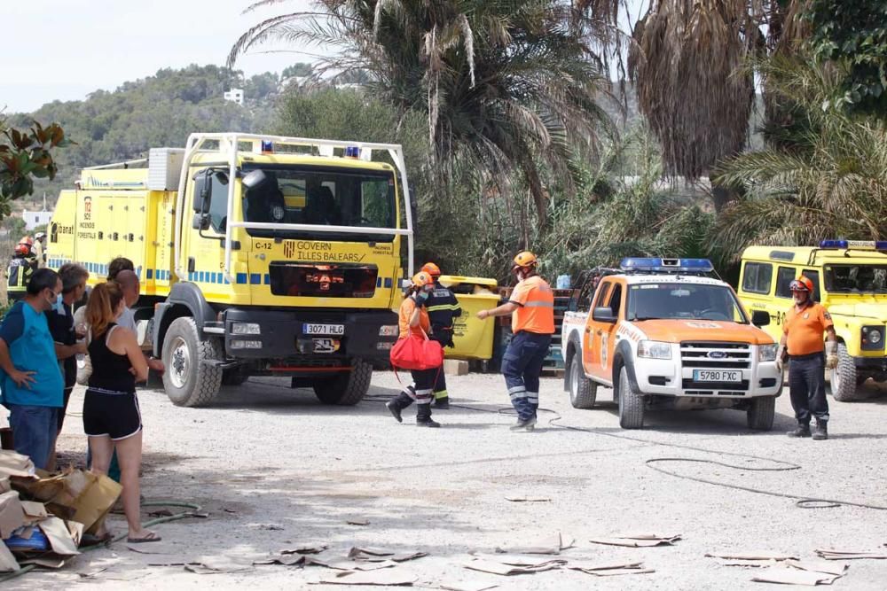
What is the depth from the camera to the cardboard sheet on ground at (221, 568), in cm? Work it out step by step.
Opposite edges: (183, 567), (251, 567)
Real span across the line of sight ≈ 38.4 cm
Apparent span = 251 - 183 = 68 px
Focal length ≈ 2350 px
Depth = focal length · real span / apparent span = 2350 · 38.4 / 68 = 1327.1 cm
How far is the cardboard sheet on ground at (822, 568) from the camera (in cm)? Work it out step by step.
Opposite edges: (789, 564), (847, 569)
Real span across the line of sight ≈ 34.0 cm
Apparent span = √((847 - 789)² + (569 - 564)²) = 58 px
Depth = focal length · real span / apparent span = 2350 · 34.0 / 58 = 1377.6 cm
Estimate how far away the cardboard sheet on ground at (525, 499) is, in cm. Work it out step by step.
Opposite edges: (505, 499), (551, 499)
Real span across the line of sight ≈ 34.4 cm
Apparent span = 551 - 505 = 46 px
Depth = focal length · real span / apparent span = 2350 · 34.4 / 46 = 1757.4 cm
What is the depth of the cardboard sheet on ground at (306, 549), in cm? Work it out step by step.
Opposite edges: (282, 550), (325, 549)
Real span across the line of sight ≈ 25.6 cm
Apparent span = √((325 - 282)² + (550 - 549)²) = 43 px
Depth = focal length · real span / apparent span = 2350 · 25.6 / 43 = 1399.1 cm
